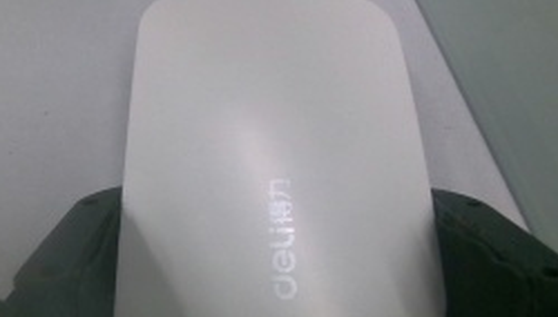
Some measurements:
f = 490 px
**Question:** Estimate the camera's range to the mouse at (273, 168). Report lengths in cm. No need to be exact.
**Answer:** about 9cm

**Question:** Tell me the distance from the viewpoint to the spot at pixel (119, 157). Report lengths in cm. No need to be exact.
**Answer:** about 12cm

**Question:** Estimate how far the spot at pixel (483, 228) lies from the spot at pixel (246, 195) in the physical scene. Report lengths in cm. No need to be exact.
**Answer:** about 4cm

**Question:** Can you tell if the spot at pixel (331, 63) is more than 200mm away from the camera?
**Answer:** no

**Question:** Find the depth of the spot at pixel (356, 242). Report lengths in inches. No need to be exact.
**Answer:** about 3in

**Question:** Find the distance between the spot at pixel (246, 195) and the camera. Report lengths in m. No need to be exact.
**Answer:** about 0.09m

